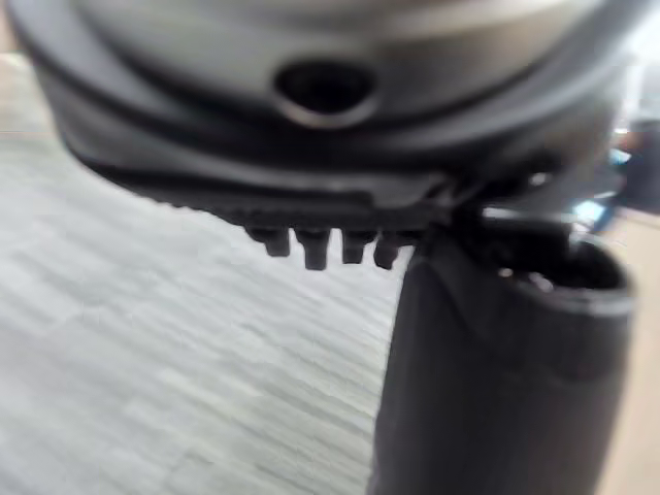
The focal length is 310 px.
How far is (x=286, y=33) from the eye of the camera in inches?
1.43

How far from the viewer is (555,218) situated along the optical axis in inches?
1.93

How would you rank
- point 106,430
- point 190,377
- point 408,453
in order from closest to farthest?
1. point 408,453
2. point 106,430
3. point 190,377

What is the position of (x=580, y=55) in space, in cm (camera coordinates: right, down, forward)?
(3.0, -2.7, 3.8)

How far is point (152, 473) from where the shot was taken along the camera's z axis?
617 millimetres

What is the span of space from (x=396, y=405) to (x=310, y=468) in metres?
0.856

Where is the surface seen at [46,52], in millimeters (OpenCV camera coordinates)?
(-50, -36, 50)

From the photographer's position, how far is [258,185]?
48mm

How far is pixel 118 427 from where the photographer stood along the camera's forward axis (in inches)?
25.78

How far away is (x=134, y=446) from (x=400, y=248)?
81.0cm

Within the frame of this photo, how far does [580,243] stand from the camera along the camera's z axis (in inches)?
1.98

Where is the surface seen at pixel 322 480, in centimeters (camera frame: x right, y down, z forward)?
(-5.2, 52.2, 75.8)

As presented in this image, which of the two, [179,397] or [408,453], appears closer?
[408,453]

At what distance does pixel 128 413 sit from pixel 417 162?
87.9cm

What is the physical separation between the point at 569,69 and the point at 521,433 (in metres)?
0.053

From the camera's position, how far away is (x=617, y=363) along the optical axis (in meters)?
0.046

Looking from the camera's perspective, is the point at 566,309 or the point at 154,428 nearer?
the point at 566,309

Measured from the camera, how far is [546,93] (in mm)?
39

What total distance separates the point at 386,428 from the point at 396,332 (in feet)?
0.071

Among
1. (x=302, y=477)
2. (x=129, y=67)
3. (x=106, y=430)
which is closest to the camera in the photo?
(x=129, y=67)

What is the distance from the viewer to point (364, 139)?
0.139 ft

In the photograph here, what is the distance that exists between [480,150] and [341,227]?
32mm

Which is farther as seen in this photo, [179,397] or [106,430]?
[179,397]
